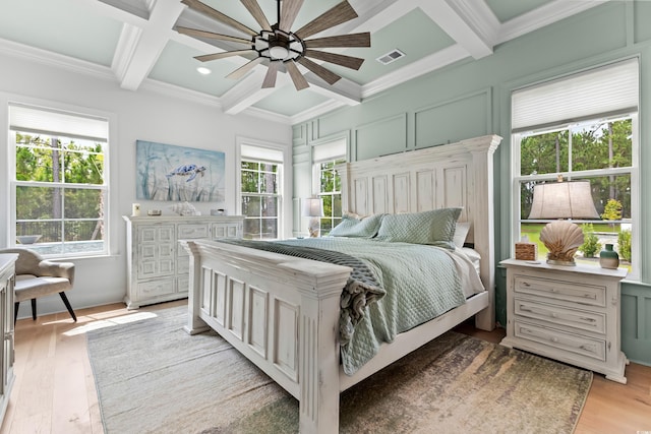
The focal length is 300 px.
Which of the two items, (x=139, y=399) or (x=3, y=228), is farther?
(x=3, y=228)

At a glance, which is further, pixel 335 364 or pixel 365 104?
pixel 365 104

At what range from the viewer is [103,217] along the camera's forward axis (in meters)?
3.84

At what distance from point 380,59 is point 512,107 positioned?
4.92 ft

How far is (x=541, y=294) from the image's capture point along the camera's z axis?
2.30m

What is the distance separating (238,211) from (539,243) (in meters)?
4.10

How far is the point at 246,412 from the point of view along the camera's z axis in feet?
5.43

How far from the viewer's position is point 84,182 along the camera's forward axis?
3.72 meters

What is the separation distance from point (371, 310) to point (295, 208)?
420 centimetres

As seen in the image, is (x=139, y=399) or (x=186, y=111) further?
(x=186, y=111)

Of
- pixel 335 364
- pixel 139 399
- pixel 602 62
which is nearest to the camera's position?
pixel 335 364

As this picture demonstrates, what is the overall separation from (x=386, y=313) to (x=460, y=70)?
295 cm

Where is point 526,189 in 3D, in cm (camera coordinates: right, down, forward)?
(197, -27, 292)

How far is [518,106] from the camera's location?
292 centimetres

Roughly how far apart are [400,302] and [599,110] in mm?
2406

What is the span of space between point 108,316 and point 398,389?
10.4ft

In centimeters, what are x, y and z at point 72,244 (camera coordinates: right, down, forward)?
(-309, 34, 363)

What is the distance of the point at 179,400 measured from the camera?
69.2 inches

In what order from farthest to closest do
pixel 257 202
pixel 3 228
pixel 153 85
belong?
pixel 257 202, pixel 153 85, pixel 3 228

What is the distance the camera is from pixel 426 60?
3.45 meters

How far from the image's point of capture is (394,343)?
1706mm

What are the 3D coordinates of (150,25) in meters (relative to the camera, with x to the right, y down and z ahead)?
(-1.48, -1.61, 2.51)

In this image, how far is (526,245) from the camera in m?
2.53
